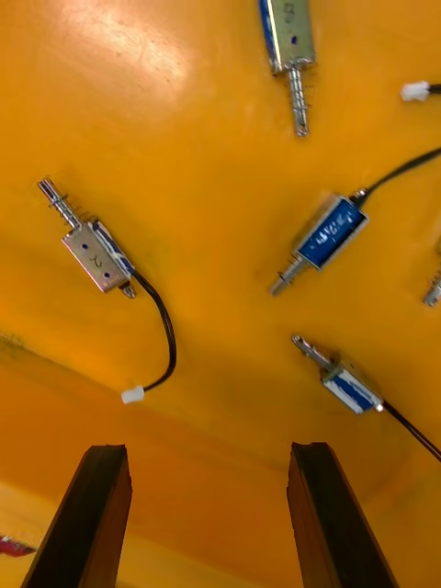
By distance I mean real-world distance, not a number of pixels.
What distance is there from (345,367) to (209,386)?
7.0 centimetres

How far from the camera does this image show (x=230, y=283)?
0.559ft

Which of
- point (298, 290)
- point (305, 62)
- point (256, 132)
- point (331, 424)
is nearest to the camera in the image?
point (305, 62)

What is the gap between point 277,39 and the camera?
0.399ft

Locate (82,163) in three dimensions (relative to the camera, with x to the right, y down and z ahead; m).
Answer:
(-0.055, -0.051, 0.152)

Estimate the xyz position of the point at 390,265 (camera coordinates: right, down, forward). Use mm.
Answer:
(82, -9, 165)

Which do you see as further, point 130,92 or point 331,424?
point 331,424

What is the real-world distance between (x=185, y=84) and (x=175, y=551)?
0.188 meters

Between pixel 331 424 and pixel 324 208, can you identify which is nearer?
pixel 324 208

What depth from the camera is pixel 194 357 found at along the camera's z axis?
18.7 cm

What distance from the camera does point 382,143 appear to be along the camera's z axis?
0.146 metres

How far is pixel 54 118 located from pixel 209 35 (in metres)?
0.069

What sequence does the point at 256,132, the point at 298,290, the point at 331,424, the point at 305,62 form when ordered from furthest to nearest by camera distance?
the point at 331,424
the point at 298,290
the point at 256,132
the point at 305,62

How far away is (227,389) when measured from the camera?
0.193 m

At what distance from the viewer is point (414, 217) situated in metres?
0.156

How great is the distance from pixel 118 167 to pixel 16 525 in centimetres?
15.1

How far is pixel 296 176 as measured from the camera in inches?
5.96

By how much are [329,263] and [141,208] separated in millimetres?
88

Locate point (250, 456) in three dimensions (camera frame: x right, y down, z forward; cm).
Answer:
(2.3, 10.0, 21.1)

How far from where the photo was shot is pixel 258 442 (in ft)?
0.679

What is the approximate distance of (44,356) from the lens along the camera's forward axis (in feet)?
0.620

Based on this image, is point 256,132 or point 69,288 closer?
point 256,132

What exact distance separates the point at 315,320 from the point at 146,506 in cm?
11.4
